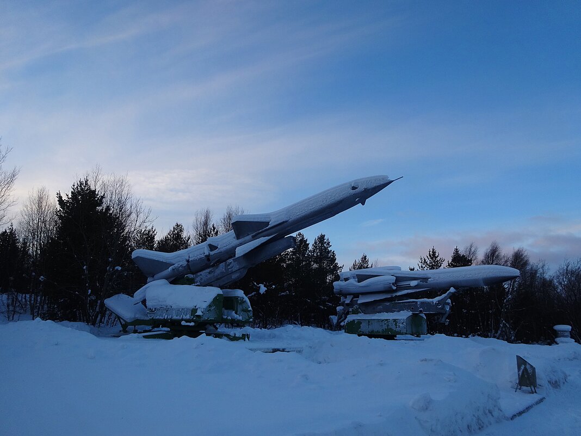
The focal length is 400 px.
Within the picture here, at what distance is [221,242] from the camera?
36.8 feet

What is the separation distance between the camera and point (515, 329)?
26219mm

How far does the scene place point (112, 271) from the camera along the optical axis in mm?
15297

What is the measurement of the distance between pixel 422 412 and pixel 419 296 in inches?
915

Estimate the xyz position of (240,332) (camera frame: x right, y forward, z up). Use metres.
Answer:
(-1.69, 13.44, -3.90)

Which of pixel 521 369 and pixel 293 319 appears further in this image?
pixel 293 319

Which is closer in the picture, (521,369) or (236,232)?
(521,369)

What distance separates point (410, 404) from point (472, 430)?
2.84 feet

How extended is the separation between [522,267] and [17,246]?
114 feet

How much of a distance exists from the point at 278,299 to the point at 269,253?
1649 cm

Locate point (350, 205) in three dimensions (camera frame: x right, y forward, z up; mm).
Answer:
(1597, 10508, 332)

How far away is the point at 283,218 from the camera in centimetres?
1064

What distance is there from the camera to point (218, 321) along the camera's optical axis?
9.97m

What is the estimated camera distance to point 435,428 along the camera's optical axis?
367 centimetres

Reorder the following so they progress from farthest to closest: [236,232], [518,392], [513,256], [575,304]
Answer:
[513,256] > [575,304] > [236,232] > [518,392]

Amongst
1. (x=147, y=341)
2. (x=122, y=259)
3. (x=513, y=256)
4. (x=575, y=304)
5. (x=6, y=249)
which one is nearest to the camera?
(x=147, y=341)

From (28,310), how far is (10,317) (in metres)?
3.00

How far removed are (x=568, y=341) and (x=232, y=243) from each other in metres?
13.3

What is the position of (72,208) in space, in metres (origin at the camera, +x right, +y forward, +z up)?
(-9.15, 16.56, 0.39)

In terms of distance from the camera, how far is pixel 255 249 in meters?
11.1

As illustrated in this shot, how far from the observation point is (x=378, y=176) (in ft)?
34.1

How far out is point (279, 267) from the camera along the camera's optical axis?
86.7ft

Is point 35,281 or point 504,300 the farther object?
point 504,300
